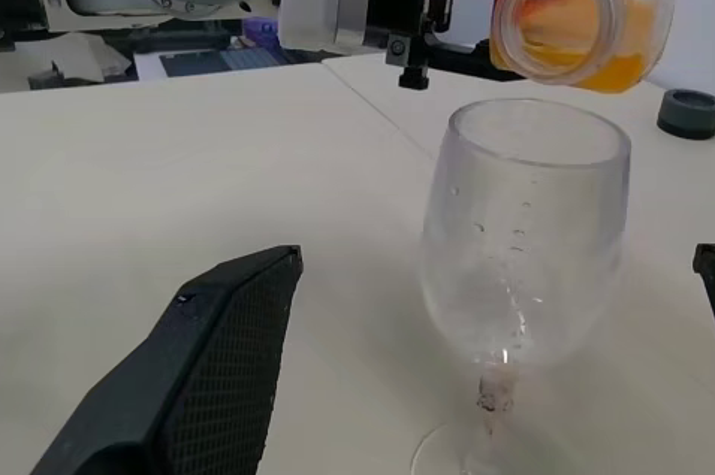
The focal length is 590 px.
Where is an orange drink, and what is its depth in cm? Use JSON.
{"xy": [625, 39], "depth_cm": 20.6}
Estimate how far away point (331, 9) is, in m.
0.233
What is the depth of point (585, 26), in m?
0.204
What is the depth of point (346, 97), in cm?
64.7
